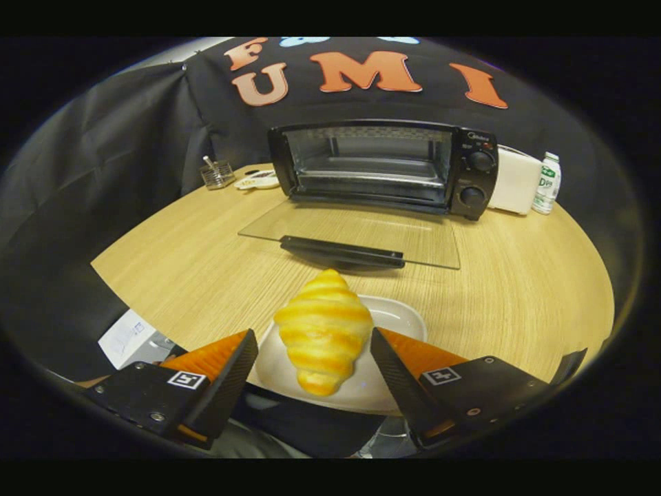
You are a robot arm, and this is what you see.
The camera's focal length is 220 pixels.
Q1. Quick one: depth of point x=187, y=324?
Options: 0.11 m | 0.22 m | 0.43 m | 0.06 m
A1. 0.22 m

Q2. what depth is point x=372, y=385 at
Options: 0.20 m | 0.07 m | 0.09 m | 0.14 m
A2. 0.14 m

Q3. What's nearer the camera in this picture, point x=202, y=135 or point x=372, y=255?
Options: point x=202, y=135 | point x=372, y=255
A3. point x=372, y=255

Q4. How far is point x=202, y=135 to point x=372, y=255?
Options: 0.18 m | 0.63 m | 0.34 m | 1.18 m
A4. 1.18 m

Q5. How far does the camera sit from point x=446, y=221?
Options: 0.12 m | 0.35 m | 0.17 m | 0.24 m
A5. 0.35 m

